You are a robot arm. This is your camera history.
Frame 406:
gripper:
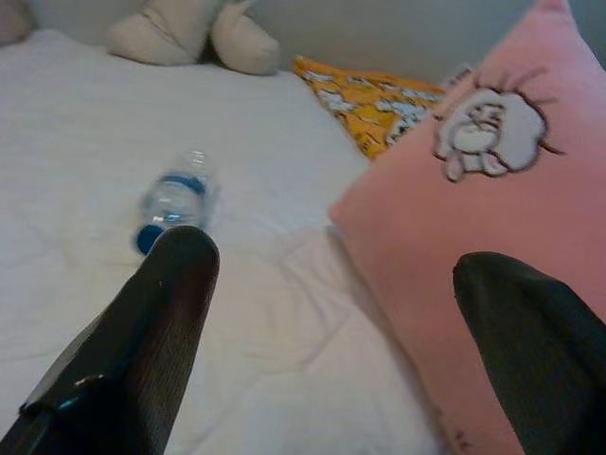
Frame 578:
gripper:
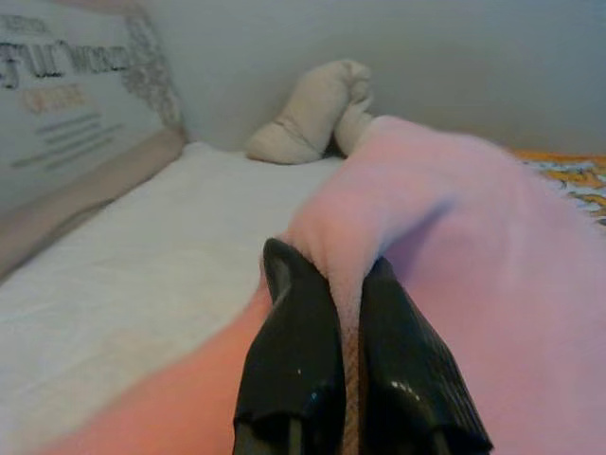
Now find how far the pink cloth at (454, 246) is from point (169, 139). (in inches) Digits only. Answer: 44.2
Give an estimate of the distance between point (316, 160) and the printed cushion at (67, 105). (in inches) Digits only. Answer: 26.2
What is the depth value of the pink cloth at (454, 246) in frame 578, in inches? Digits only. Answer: 4.5
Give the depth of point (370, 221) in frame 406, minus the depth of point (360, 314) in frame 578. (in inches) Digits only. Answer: 11.4
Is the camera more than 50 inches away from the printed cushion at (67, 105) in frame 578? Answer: no
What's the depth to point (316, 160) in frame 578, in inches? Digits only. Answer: 46.3
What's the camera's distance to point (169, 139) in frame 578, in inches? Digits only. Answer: 43.8
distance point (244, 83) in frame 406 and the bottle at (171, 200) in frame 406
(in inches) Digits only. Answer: 28.0
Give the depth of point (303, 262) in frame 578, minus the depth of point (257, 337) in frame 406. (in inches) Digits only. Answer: -9.6
